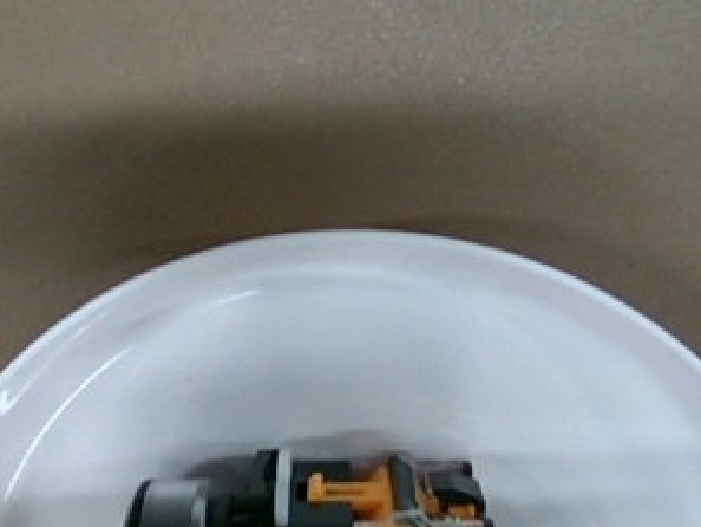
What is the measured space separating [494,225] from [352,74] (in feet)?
0.132

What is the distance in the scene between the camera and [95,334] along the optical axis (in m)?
0.173

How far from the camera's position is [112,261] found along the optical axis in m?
0.184

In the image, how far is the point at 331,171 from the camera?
0.179 meters

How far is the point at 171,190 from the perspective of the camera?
18.1cm

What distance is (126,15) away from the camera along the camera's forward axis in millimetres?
173

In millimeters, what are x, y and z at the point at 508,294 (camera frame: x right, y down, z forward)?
(30, 6, 173)

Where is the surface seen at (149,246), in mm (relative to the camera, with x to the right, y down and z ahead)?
(-40, -3, 183)

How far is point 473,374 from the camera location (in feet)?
0.585

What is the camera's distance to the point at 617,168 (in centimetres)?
17.7

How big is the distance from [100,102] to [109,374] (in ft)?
0.174

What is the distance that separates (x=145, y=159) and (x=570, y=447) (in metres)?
0.102

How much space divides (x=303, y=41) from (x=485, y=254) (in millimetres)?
53

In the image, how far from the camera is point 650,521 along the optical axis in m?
0.185

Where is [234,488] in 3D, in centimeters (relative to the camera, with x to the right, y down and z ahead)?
(-2.4, 4.6, 18.6)

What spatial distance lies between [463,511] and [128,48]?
108 millimetres

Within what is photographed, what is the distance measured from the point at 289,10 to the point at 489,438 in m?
0.092

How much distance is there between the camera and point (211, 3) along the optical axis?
0.172 m
